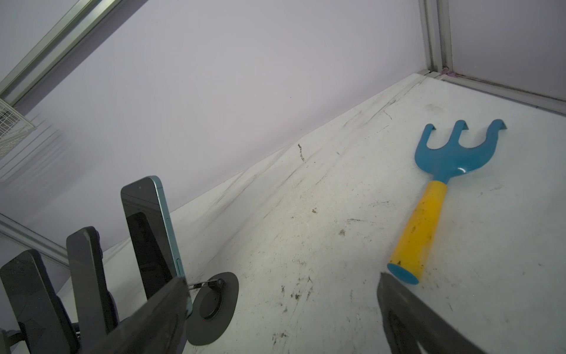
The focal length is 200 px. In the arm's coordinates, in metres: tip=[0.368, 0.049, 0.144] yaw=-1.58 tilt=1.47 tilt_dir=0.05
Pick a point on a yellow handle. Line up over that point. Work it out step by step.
Yellow handle: at (409, 256)
Where the gripper would land: below the image
Gap right in the image: about 0.068 m
Gap up in the image: about 0.056 m
Image right, in the arm's axes = (cos(yaw), sin(yaw)) = (cos(-1.58), sin(-1.58)) = (-0.009, -1.000)
Image up, in the arm's axes = (-sin(yaw), cos(yaw)) = (1.000, -0.009)
Move = gap right * image right + gap up * image up = 0.068 * (-0.009, -1.000) + 0.056 * (1.000, -0.009) = (0.055, -0.069) m
New position = tip + move = (0.368, 0.049) + (0.055, -0.069) = (0.423, -0.020) m
Distance to move = sqrt(0.055^2 + (-0.069)^2) = 0.088 m
Lined up already (within 0.02 m)? 0.088 >= 0.02, so no
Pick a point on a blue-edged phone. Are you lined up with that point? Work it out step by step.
Blue-edged phone: at (144, 203)
Where the gripper would land: below the image
Gap right in the image: about -0.156 m
Gap up in the image: about 0.112 m
Image right, in the arm's axes = (cos(yaw), sin(yaw)) = (cos(-1.58), sin(-1.58)) = (-0.009, -1.000)
Image up, in the arm's axes = (-sin(yaw), cos(yaw)) = (1.000, -0.009)
Move = gap right * image right + gap up * image up = -0.156 * (-0.009, -1.000) + 0.112 * (1.000, -0.009) = (0.113, 0.155) m
New position = tip + move = (0.368, 0.049) + (0.113, 0.155) = (0.481, 0.204) m
Distance to move = sqrt(0.113^2 + 0.155^2) = 0.192 m
Lined up (within 0.02 m)? 0.192 >= 0.02, so no
